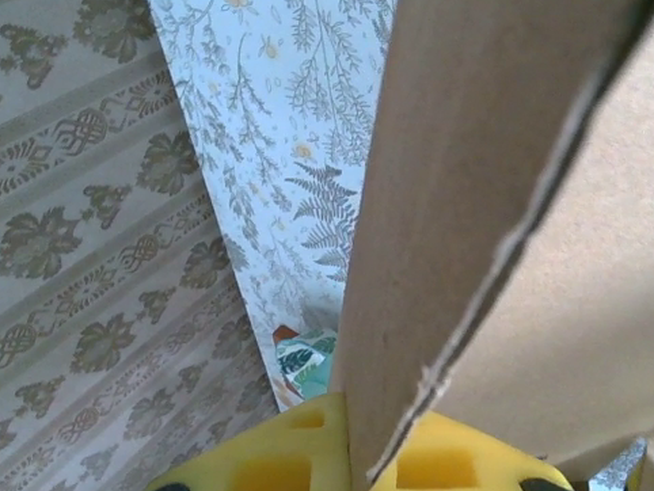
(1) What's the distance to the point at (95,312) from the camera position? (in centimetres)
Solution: It's 52.3 cm away.
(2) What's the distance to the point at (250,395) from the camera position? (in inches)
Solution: Roughly 31.7 in.
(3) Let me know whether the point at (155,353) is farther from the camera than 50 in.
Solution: No.
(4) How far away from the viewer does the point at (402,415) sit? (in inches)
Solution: 2.4 in.
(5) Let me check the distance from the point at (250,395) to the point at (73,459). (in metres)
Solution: Straight line: 0.274 m.
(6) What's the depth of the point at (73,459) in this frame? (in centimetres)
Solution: Around 57.8 cm.
